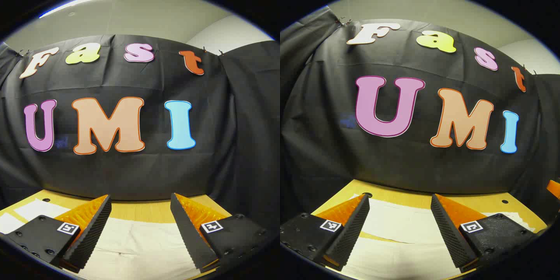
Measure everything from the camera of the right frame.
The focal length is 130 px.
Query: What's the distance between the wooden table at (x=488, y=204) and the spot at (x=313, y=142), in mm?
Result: 1051 mm
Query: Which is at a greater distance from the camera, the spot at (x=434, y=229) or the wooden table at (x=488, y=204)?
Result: The wooden table at (x=488, y=204)
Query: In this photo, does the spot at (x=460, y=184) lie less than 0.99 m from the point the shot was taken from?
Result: Yes
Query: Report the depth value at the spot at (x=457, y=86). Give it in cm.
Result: 50.8 cm
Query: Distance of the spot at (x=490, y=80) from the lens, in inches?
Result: 19.7 in
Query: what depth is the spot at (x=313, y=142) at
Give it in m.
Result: 0.531 m
